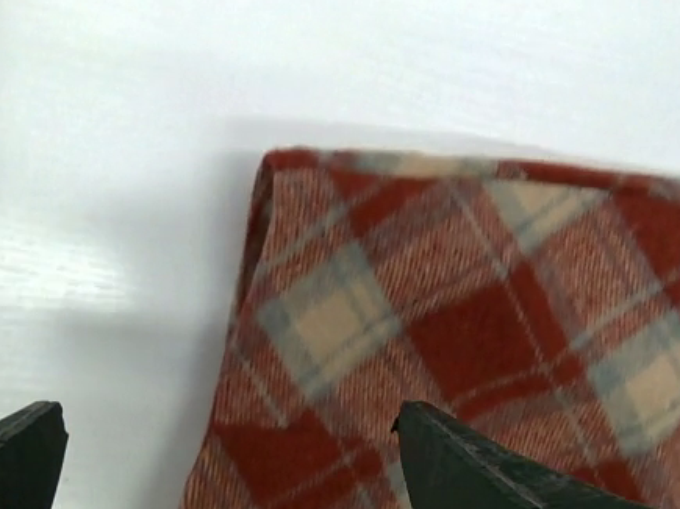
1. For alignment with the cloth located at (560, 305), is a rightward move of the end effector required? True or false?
True
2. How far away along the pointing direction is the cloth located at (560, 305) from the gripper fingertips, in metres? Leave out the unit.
0.07
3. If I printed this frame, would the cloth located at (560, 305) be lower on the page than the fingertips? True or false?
False
